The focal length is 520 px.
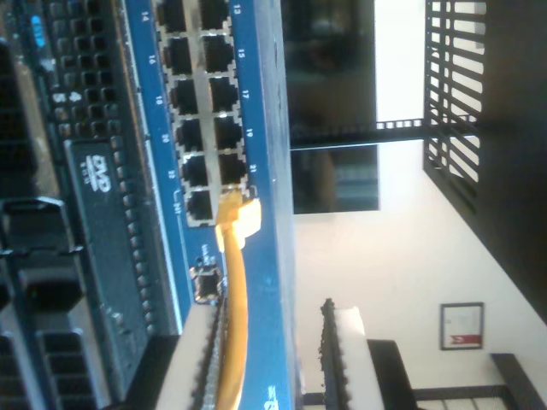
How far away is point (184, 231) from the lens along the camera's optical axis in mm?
208

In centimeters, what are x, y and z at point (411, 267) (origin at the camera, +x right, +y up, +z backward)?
(86.6, -42.3, -343.4)

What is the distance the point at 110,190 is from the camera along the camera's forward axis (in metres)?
0.191

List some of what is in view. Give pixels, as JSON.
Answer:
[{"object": "cable", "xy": [233, 342]}]

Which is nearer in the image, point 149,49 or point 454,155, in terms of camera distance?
point 149,49

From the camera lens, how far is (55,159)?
18.6cm

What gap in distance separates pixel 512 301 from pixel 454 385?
2.515ft

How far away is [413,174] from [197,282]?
315.5 centimetres

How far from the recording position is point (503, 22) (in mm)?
351

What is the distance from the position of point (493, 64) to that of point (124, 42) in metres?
0.290

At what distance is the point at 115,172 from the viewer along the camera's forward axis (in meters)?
0.188

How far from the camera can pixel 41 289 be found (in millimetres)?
206

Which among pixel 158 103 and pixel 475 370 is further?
pixel 475 370

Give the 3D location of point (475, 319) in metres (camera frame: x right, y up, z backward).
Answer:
(1.378, -0.820, -3.693)

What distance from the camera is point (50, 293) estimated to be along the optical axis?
0.676 feet

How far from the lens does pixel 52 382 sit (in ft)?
0.710

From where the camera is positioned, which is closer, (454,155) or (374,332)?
(454,155)

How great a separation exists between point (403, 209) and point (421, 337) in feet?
3.304
